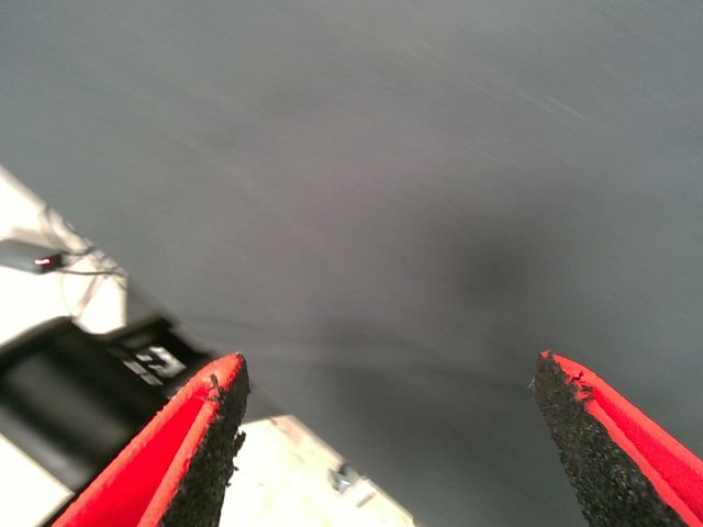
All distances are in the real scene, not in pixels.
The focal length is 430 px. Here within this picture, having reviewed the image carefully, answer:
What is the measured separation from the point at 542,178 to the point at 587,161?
14 millimetres

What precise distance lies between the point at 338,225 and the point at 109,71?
102 mm

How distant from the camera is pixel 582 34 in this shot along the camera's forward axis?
119 mm

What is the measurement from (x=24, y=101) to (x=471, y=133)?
0.172 metres

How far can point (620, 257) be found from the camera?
135 millimetres

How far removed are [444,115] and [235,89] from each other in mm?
72

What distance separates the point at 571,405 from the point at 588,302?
0.071 meters

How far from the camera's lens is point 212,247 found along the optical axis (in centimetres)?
16.6

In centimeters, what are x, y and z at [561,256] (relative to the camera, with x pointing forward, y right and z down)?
(13.8, 6.8, -0.5)

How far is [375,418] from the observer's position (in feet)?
0.567

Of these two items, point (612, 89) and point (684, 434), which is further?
point (684, 434)

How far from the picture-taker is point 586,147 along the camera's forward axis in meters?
0.127

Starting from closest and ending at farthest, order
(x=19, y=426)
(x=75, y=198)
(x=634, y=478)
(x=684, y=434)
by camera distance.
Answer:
1. (x=634, y=478)
2. (x=684, y=434)
3. (x=75, y=198)
4. (x=19, y=426)

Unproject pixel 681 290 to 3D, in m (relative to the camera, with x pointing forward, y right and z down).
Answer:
(0.133, 0.104, 0.006)

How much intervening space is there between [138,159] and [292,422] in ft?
0.406

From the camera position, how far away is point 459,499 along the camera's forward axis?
0.176 m

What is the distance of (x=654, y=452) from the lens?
67 mm

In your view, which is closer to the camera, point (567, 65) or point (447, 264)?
point (567, 65)

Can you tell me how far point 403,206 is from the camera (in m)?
0.145

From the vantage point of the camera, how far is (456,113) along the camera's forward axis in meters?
0.132

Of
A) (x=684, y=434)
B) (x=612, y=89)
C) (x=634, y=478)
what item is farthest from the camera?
(x=684, y=434)

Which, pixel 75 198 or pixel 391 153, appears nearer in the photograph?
pixel 391 153

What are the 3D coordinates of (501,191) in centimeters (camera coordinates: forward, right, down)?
(13.6, 4.7, -2.6)
